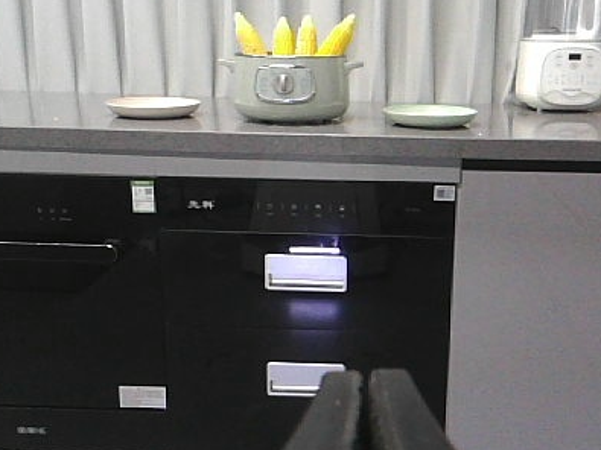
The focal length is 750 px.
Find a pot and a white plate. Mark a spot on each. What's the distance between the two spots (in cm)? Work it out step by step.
Pot: at (279, 87), depth ≈ 147.7 cm
White plate: at (140, 108), depth ≈ 154.0 cm
Gap across the image ≈ 29.0 cm
Depth gap = 154.0 - 147.7 = 6.3 cm
Distance = √(gap across the image² + depth gap²) = √(29.0² + 6.3²) = 29.7 cm
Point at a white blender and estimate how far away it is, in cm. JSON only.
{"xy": [562, 52], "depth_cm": 175.9}
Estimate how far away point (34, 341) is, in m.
1.56
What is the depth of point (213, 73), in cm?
203.6
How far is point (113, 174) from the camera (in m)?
1.46
